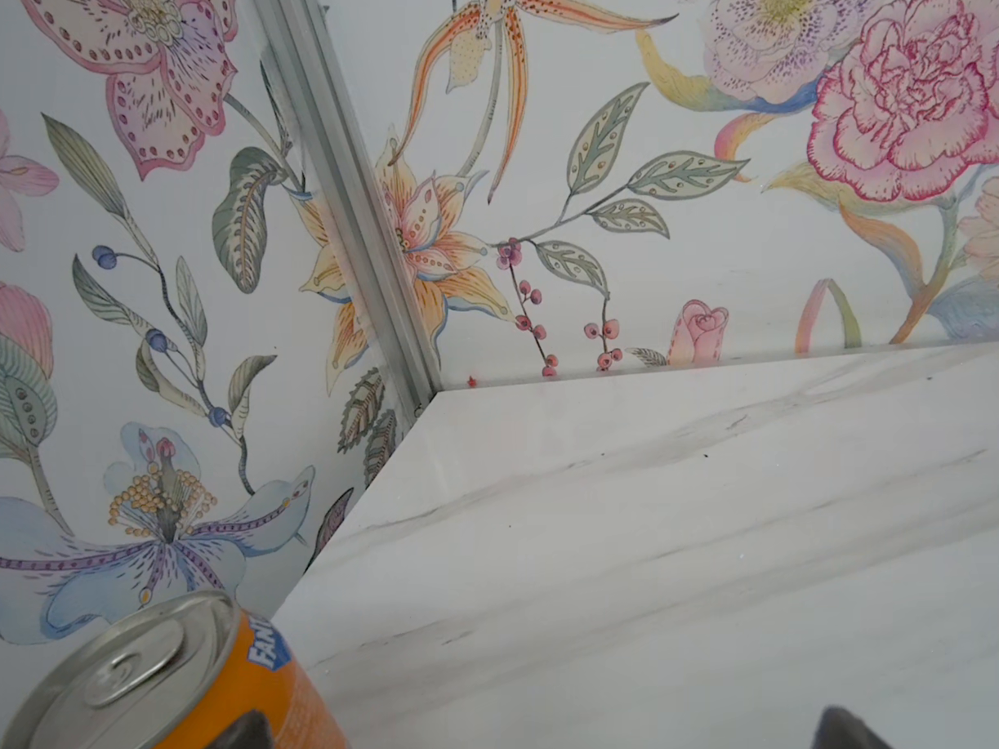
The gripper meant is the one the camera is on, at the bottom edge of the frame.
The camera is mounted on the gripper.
As far as I can tell, the orange soda can at (190,663) is 141 mm from the camera.
Relative to my fingers, the orange soda can at (190,663) is on my left.
